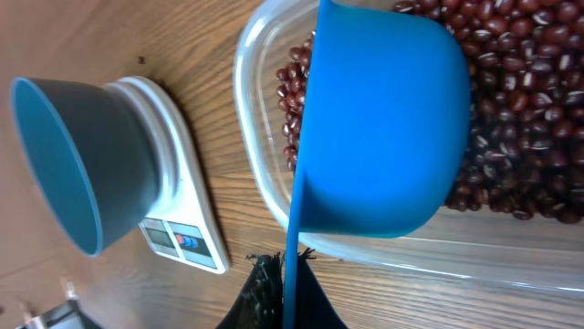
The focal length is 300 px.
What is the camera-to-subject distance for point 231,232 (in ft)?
0.999

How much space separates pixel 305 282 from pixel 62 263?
43.01 inches

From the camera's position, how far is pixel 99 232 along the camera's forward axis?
0.234 m

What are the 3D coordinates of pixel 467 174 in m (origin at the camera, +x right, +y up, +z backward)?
(0.071, -0.004, -0.118)

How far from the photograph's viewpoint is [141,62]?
310 millimetres

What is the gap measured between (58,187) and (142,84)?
159mm

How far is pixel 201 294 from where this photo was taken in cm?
38.7

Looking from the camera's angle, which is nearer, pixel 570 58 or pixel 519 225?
pixel 570 58

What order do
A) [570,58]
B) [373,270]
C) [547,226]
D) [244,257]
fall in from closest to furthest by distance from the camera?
[570,58], [547,226], [373,270], [244,257]

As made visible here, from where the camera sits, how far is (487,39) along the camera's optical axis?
10.6 centimetres

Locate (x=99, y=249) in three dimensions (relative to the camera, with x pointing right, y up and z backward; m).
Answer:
(-0.160, -0.072, -0.247)

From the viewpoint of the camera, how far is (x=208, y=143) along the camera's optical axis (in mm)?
283

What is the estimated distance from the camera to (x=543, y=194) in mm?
103

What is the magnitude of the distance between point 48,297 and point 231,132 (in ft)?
3.226

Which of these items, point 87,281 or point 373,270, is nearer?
point 373,270

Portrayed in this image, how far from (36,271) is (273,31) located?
108.0 centimetres

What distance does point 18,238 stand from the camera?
81.0 cm

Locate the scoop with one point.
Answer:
(383,119)
